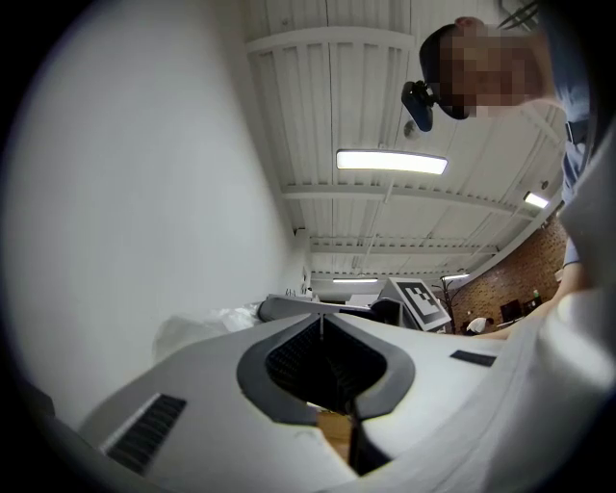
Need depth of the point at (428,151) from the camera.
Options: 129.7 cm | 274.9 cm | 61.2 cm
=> 129.7 cm
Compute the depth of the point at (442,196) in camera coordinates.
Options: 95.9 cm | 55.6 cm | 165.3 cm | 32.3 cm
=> 165.3 cm
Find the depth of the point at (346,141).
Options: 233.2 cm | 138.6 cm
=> 138.6 cm
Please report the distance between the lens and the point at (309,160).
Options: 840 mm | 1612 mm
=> 1612 mm
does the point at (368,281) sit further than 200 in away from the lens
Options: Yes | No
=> No
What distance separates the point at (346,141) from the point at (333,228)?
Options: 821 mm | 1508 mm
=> 1508 mm
